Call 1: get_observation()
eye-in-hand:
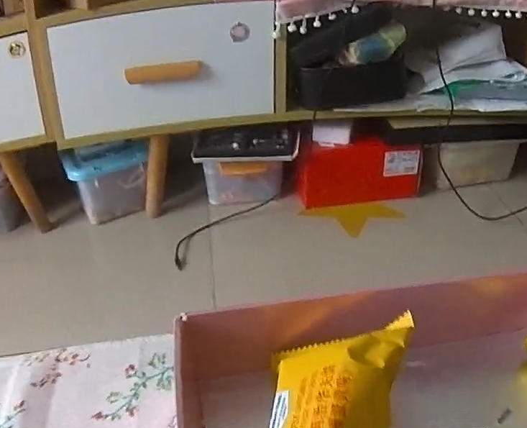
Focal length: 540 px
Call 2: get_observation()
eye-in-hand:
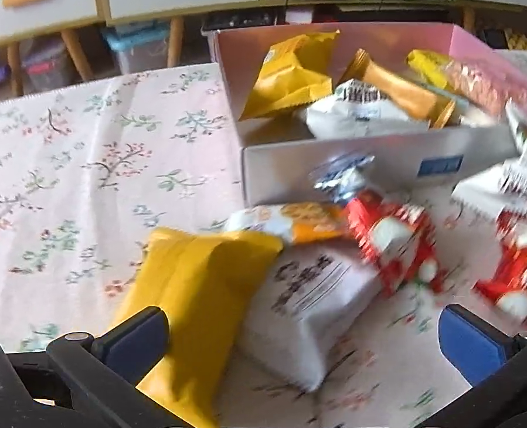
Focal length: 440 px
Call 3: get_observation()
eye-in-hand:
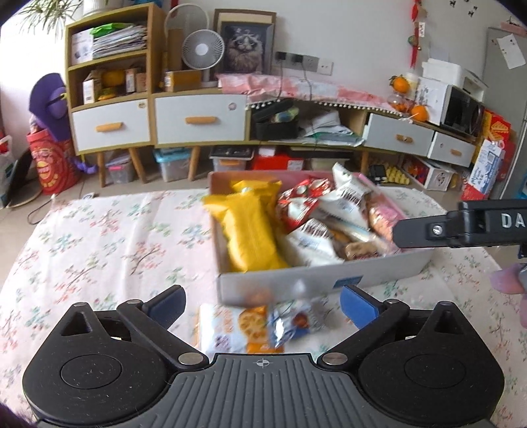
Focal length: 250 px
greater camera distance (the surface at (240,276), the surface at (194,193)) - The surface at (194,193)
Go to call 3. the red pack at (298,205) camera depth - 258 millimetres
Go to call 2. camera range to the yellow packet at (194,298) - 171 millimetres
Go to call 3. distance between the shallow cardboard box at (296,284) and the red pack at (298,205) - 87 millimetres
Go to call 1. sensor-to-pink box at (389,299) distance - 258 millimetres
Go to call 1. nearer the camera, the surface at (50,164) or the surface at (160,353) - The surface at (160,353)
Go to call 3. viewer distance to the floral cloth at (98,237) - 276 millimetres
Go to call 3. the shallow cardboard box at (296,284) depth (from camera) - 211 millimetres
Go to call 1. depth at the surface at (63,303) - 828 millimetres
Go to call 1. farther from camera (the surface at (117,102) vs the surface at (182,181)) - The surface at (182,181)
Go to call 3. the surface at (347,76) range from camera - 1093 millimetres
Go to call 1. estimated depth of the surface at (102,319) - 793 millimetres
